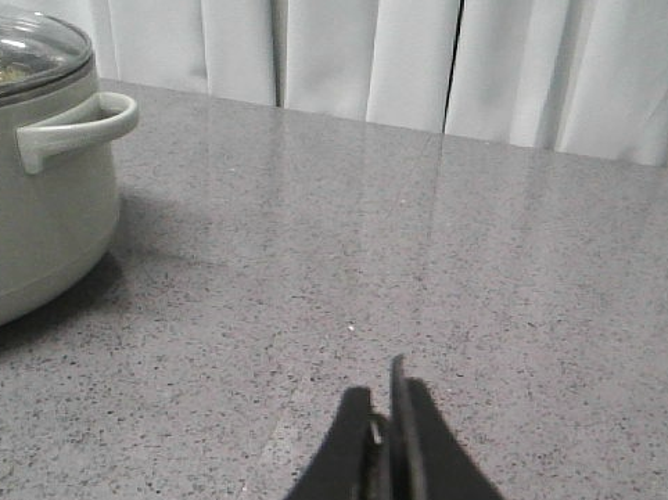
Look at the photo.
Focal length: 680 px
closer to camera (pixel [631, 468] vs pixel [137, 17]): pixel [631, 468]
range to pixel [501, 105] (inches): 29.0
pixel [635, 435] depth (inches): 13.8
pixel [473, 193] → pixel [137, 17] length (inches): 17.9
